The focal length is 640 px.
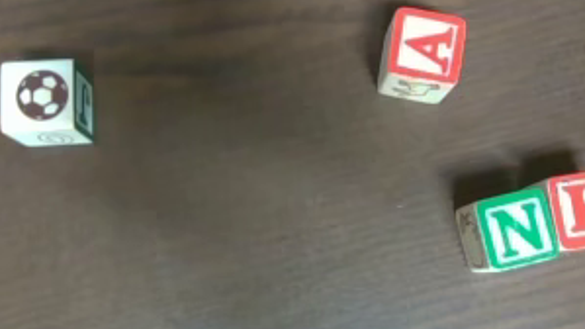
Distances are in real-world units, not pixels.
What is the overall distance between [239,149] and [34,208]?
0.312 ft

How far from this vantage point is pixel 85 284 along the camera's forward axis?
0.275 m

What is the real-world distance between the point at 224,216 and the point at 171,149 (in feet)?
0.127

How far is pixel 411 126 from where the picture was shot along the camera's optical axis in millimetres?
292

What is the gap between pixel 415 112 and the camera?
0.963 ft

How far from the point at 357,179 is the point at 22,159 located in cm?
15.1

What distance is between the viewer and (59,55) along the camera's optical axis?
0.294 m

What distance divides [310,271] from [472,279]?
7.2cm

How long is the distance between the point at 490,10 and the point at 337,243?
13.1cm

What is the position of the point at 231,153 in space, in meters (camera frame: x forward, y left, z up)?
(0.288, 0.028, 0.005)

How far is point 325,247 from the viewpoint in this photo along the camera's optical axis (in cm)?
28.1

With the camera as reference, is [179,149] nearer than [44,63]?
No

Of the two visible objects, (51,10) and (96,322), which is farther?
(51,10)

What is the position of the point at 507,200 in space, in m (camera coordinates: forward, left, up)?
(0.257, -0.087, -0.015)

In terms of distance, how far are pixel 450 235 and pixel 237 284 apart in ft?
0.319

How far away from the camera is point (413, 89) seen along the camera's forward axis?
10.98 inches

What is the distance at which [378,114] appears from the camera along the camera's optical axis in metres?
0.293

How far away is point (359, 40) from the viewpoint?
29.9 cm

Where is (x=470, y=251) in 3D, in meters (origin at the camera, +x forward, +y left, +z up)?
(0.272, -0.076, -0.038)

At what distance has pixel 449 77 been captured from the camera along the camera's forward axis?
0.265 meters
